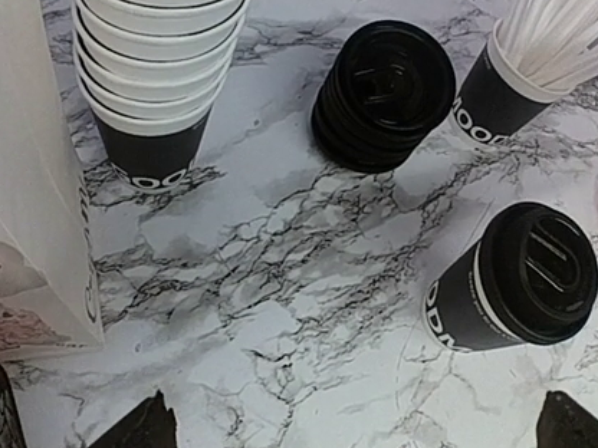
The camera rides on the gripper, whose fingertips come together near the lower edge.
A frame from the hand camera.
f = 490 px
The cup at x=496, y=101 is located 0.347 m from the end effector's fingertips.
